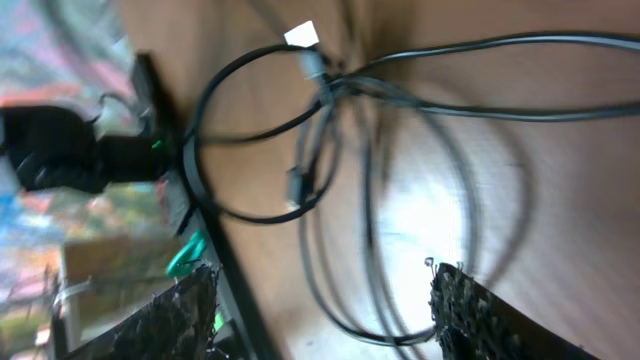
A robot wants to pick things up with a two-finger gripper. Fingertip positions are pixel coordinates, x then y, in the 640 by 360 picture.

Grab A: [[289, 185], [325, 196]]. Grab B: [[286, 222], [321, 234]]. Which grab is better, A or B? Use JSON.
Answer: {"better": "A", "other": "misses"}

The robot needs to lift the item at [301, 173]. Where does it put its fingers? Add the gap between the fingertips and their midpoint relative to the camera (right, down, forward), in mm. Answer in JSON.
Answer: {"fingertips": [[285, 177], [328, 191]], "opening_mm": 50, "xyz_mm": [-9, 4, 252]}

